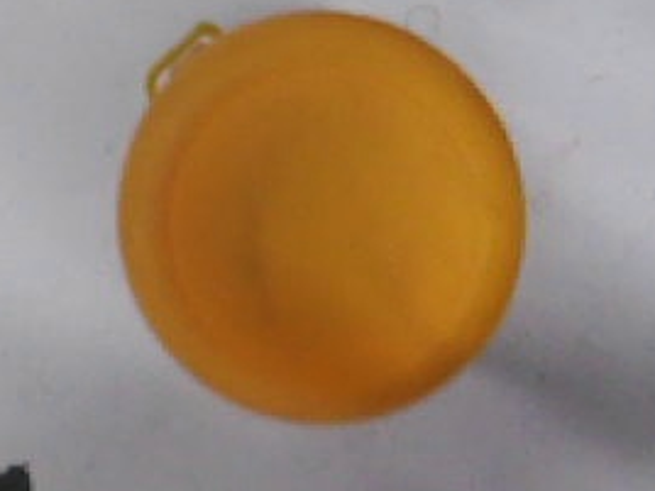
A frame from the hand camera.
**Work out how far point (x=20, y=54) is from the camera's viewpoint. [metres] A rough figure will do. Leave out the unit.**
0.18

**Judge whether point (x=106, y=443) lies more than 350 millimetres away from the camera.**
no

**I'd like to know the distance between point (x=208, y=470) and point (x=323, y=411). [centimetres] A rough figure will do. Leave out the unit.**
8

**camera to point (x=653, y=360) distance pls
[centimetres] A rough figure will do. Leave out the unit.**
19

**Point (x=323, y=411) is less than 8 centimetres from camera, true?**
no

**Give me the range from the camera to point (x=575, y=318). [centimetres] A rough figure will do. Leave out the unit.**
19

